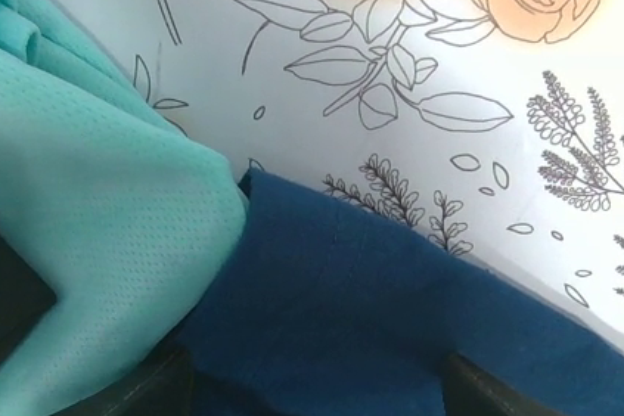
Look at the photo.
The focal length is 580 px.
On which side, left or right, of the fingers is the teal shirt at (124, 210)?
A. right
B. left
B
